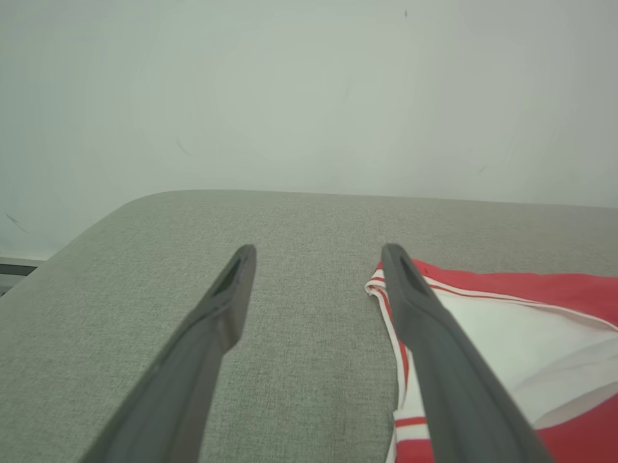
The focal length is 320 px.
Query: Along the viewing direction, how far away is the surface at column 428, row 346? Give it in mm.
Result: 75
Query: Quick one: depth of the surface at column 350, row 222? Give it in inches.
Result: 14.9
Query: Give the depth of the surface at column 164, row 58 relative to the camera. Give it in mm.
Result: 562
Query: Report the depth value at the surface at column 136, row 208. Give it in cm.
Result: 43.8
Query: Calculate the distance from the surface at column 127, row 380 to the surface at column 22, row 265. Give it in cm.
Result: 81.5
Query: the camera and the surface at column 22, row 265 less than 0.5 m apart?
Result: No
